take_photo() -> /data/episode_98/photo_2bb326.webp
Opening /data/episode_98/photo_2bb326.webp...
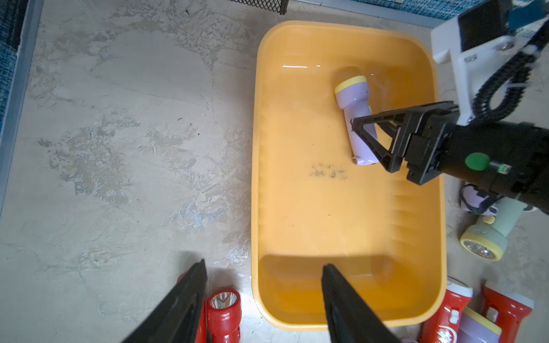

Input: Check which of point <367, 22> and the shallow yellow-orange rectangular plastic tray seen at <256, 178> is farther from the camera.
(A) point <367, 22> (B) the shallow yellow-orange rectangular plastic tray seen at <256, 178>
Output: A
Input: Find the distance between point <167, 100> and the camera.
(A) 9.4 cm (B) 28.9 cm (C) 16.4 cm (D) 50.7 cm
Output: B
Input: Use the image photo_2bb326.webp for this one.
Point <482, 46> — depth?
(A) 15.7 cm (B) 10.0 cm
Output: A
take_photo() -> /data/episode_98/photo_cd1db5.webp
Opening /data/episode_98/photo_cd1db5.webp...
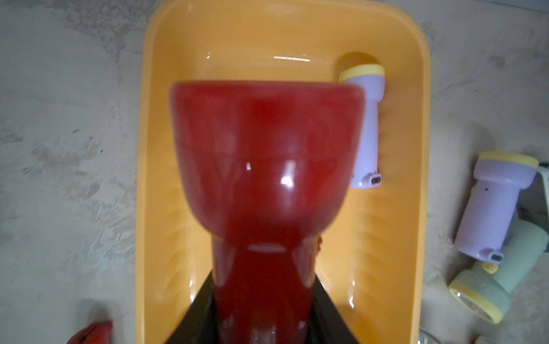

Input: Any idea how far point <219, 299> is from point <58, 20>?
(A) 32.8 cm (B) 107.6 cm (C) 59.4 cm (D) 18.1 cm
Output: A
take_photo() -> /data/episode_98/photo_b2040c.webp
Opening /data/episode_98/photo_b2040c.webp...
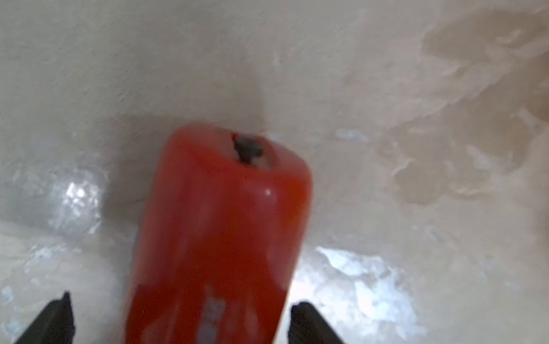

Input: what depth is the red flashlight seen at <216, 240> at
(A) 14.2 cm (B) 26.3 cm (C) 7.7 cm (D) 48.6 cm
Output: C
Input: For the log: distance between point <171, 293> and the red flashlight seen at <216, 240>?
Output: 1.5 cm
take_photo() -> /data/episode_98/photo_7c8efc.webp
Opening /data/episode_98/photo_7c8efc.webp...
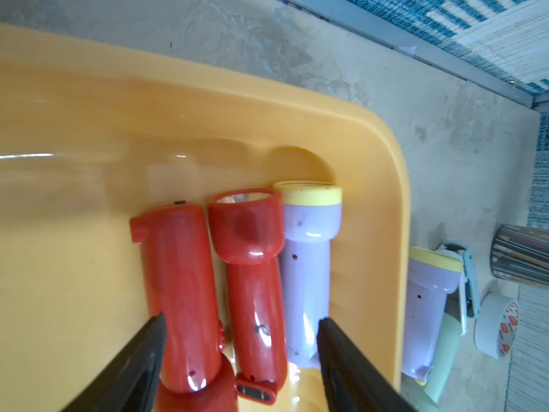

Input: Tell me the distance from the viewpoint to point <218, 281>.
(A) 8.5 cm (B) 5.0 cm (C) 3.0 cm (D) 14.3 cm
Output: D
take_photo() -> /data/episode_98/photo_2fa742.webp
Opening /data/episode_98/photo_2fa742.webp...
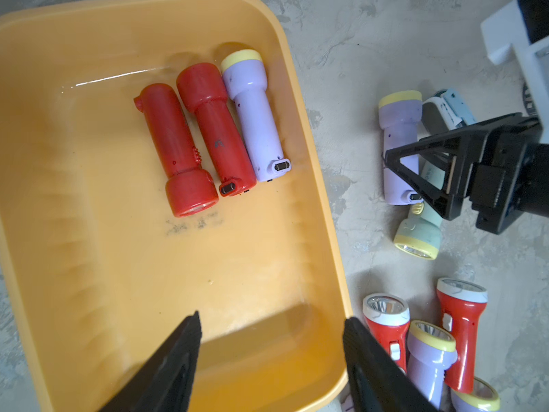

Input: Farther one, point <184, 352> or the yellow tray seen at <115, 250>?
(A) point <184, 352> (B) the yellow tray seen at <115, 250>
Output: B
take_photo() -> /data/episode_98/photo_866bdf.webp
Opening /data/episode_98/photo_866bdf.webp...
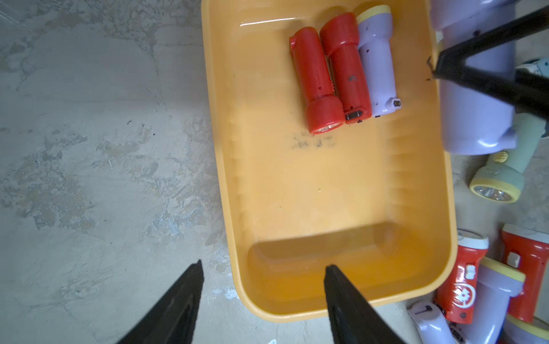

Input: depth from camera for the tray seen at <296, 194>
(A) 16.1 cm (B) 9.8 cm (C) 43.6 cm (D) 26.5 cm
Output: D
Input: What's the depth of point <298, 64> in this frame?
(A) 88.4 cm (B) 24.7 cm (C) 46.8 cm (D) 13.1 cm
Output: B
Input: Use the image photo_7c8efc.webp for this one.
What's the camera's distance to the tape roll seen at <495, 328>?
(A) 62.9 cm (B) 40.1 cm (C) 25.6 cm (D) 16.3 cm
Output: B
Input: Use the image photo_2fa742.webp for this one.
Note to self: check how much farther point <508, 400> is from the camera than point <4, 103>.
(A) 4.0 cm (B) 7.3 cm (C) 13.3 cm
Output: C
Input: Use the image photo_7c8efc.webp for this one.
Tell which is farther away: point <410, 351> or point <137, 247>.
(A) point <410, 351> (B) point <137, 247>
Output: A
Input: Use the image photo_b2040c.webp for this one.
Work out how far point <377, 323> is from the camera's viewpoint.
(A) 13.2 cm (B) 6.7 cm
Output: A
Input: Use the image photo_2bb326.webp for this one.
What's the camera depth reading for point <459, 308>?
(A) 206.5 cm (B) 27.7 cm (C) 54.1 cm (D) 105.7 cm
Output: B
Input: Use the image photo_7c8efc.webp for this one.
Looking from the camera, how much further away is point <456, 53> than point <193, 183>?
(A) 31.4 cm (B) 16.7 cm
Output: B
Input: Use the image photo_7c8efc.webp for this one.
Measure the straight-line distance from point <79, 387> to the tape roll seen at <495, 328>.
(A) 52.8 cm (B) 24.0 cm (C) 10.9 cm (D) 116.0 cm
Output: A
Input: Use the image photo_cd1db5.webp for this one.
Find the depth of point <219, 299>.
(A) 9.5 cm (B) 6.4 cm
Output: B
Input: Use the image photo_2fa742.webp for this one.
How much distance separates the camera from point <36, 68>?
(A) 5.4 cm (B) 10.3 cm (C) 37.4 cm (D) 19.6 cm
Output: D
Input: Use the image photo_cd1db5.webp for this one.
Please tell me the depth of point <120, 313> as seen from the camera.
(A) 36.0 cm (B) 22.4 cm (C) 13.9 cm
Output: B
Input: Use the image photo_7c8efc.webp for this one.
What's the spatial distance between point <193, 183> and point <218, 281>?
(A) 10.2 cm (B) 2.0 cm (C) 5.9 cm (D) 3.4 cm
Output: C
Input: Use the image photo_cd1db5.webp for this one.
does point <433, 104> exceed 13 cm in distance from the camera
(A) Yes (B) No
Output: A
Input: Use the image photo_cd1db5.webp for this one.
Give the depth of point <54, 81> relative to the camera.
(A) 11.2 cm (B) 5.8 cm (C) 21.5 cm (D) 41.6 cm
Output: C
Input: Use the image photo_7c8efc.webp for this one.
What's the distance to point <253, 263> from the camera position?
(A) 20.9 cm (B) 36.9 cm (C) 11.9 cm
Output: C
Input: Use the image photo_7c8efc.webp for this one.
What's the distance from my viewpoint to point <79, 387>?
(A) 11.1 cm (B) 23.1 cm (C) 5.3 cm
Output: A
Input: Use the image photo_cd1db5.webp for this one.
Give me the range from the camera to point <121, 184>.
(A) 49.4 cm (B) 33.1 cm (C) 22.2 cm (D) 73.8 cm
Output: C
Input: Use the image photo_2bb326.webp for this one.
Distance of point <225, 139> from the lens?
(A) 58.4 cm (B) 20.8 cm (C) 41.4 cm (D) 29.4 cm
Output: D
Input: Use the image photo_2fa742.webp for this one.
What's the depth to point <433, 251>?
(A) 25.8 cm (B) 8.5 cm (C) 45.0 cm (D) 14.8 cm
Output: A
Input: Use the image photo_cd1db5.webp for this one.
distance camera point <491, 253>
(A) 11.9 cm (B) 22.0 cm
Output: B
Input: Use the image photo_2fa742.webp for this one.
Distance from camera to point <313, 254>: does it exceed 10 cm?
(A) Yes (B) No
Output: A
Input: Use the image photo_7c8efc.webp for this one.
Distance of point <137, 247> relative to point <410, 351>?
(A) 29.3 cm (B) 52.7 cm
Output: A
